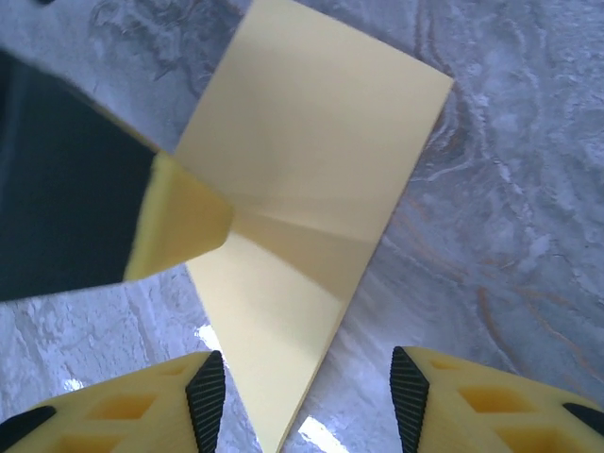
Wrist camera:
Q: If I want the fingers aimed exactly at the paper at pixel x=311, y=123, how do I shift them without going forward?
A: 0.4 centimetres right, then 4.0 centimetres up
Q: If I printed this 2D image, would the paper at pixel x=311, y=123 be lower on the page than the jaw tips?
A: no
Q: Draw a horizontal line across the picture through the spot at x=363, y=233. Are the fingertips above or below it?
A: below
